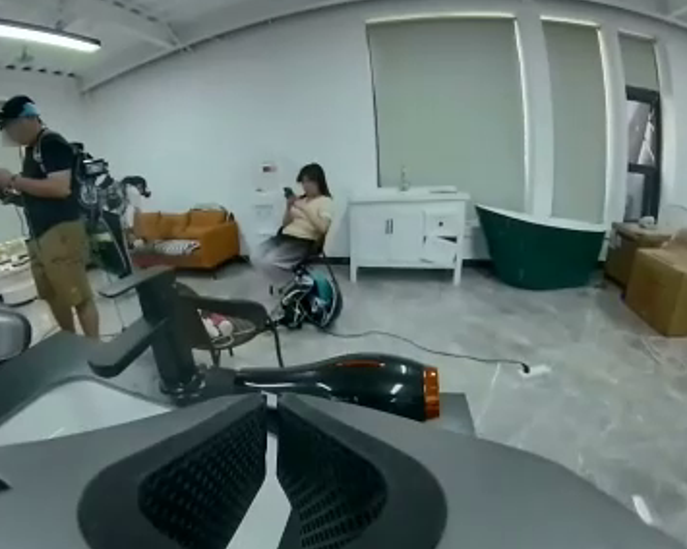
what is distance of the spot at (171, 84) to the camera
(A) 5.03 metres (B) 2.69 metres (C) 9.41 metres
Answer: (B)
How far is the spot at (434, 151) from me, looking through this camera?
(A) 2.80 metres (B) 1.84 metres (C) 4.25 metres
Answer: (A)
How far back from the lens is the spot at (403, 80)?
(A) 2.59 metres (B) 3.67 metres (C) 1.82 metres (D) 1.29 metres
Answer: (A)
